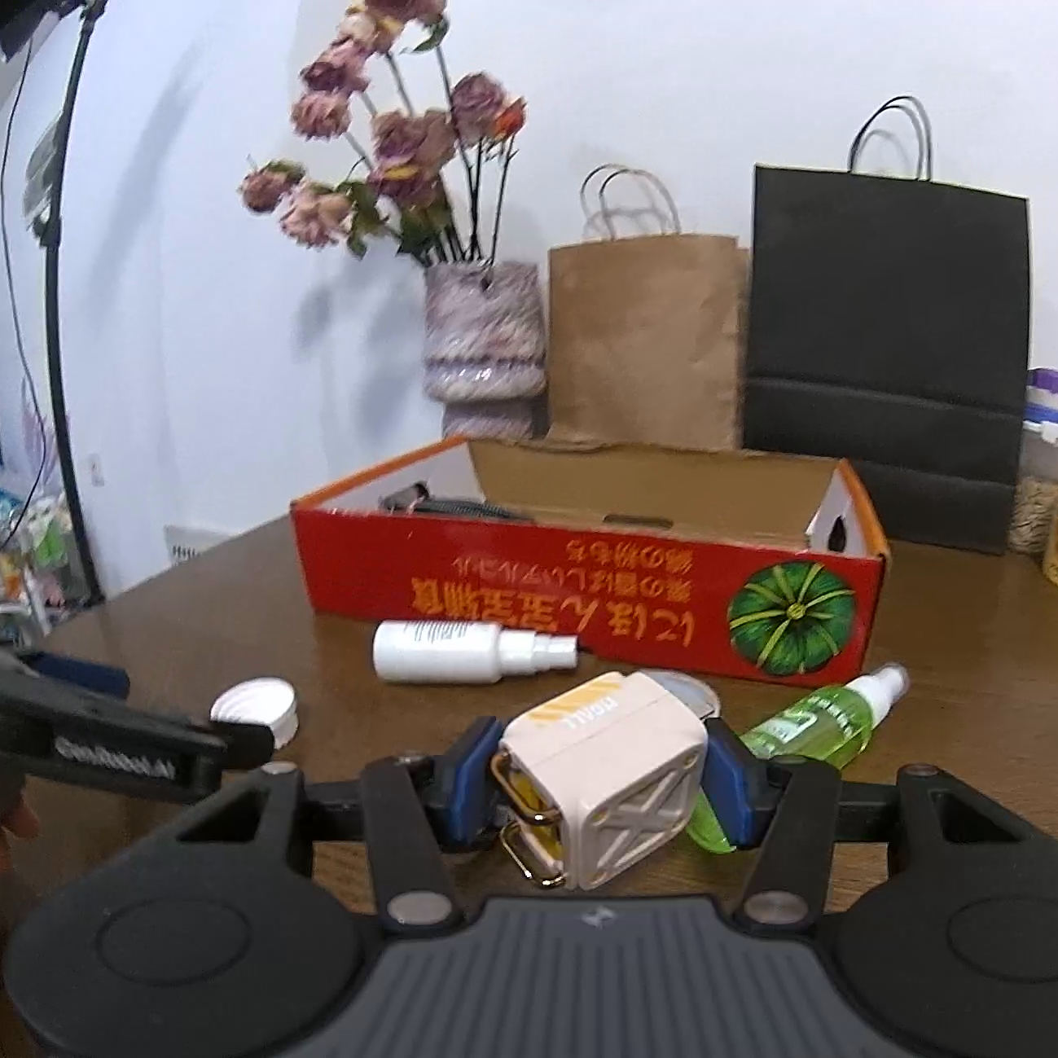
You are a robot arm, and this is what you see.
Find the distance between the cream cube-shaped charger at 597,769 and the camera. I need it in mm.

The camera is 118 millimeters from the cream cube-shaped charger at 597,769.

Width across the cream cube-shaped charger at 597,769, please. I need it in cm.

Somewhere near 5.1 centimeters.

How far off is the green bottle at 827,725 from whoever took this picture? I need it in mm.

It's about 206 millimeters away.

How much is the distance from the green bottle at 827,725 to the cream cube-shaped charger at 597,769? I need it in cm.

I'd say 12.2 centimeters.

